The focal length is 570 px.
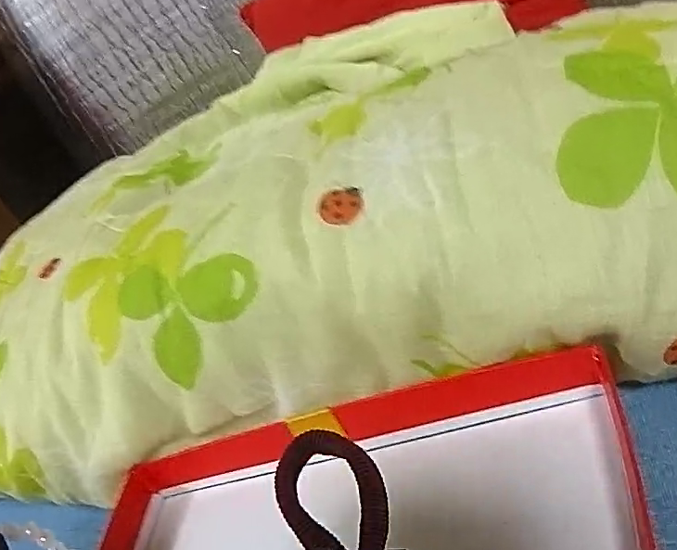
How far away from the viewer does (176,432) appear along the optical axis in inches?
11.45

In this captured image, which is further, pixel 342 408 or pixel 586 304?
pixel 342 408

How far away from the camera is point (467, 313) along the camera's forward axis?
213mm

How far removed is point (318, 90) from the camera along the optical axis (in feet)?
1.78

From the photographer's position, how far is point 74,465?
304 mm

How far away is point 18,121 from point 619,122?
95.6 centimetres

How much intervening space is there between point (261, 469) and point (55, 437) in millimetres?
131

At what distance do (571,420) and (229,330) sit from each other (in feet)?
0.50

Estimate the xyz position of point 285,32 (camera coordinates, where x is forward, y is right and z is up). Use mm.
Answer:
(730, -72, 336)

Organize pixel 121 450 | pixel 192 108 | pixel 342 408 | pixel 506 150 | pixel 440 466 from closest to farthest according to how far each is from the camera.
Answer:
pixel 506 150 → pixel 440 466 → pixel 342 408 → pixel 121 450 → pixel 192 108

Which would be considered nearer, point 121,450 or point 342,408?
point 342,408

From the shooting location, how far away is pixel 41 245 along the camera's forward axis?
423mm

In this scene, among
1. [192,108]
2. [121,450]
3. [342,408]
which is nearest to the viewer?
[342,408]

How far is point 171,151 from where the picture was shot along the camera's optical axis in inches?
20.47

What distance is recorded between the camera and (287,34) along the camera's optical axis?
72.9 centimetres

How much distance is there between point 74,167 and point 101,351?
0.78m

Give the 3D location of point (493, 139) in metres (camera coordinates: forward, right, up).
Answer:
(0.214, 0.059, 0.055)

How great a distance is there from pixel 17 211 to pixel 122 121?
0.23 m

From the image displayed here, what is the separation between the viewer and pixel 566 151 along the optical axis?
0.20 m

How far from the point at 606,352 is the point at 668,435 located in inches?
1.79

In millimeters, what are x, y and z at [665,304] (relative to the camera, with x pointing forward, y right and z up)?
(185, 119, -5)

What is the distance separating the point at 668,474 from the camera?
0.612 ft

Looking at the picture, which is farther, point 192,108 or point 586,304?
point 192,108
